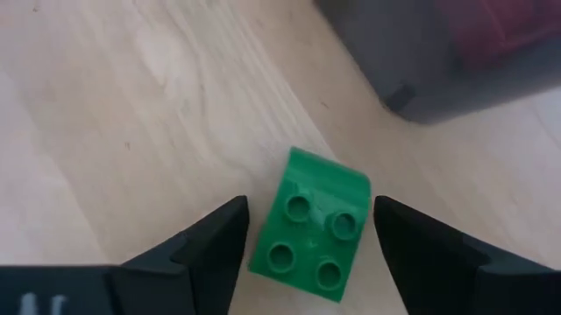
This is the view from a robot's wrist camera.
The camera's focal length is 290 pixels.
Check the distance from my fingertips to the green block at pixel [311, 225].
23 mm
